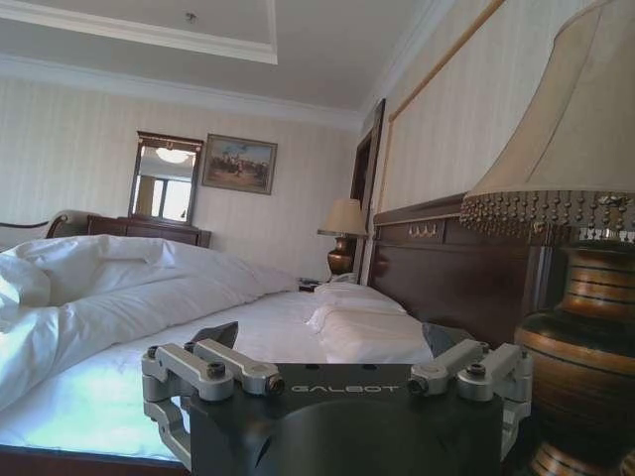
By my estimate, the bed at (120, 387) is 0.92 meters from the camera.
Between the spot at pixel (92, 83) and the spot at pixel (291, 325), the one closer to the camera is the spot at pixel (291, 325).
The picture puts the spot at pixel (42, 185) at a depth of 4.35 meters.
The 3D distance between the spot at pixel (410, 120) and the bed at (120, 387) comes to 2.26 meters.
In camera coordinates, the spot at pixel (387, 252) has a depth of 2.48 meters.
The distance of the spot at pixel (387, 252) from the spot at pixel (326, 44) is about 1.79 meters.
